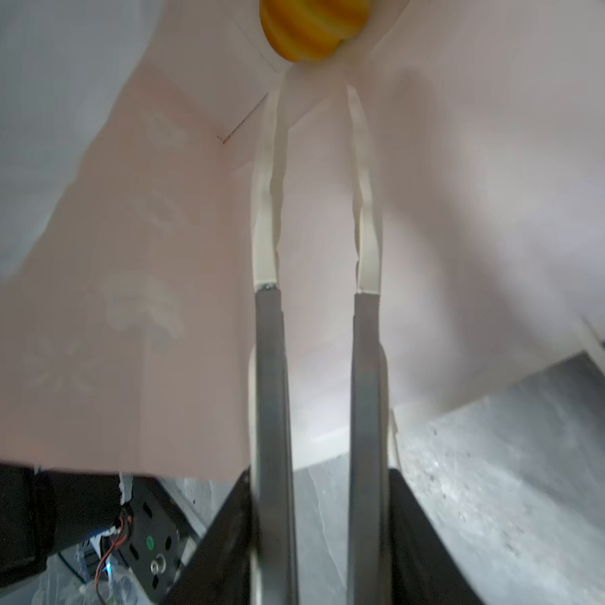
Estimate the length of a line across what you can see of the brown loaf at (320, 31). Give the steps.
Physical size ≈ 6.0 cm
Opposite edges: (263, 31), (360, 31)
Size in pixels = 360 − 263 = 97 px
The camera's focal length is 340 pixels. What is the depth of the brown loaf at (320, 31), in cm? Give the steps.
Depth = focal length × physical size / size in pixels = 340 × 6.0 / 97 = 21.0 cm
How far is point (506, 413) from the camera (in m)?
0.173
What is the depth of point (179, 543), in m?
0.277
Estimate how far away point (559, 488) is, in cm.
15.9
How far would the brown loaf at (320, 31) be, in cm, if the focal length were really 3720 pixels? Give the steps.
Depth = focal length × physical size / size in pixels = 3720 × 6.0 / 97 = 230.1 cm
